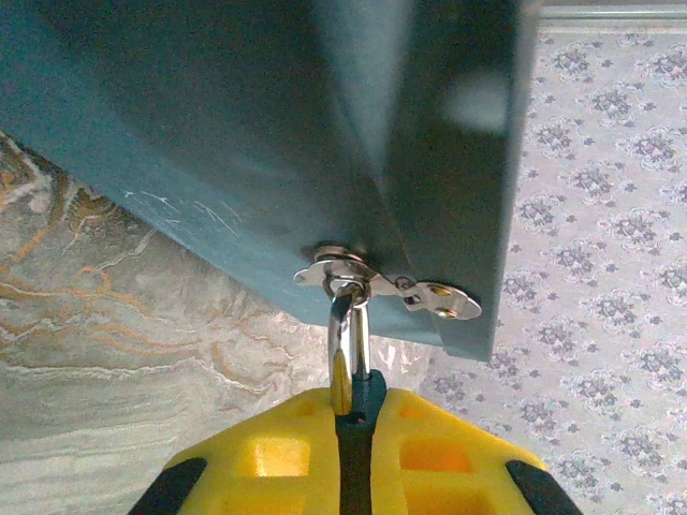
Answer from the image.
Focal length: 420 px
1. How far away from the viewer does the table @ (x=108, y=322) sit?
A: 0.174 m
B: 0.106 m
B
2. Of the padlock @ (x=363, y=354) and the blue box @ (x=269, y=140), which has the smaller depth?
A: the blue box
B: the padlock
A
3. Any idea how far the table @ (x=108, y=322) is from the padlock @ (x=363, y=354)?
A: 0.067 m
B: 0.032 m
A
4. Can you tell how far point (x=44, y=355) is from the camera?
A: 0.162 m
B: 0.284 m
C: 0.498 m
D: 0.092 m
D
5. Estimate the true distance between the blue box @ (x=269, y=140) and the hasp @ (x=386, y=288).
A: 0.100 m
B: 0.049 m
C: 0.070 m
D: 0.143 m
B
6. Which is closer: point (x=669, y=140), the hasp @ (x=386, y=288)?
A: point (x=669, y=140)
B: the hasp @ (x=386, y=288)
B
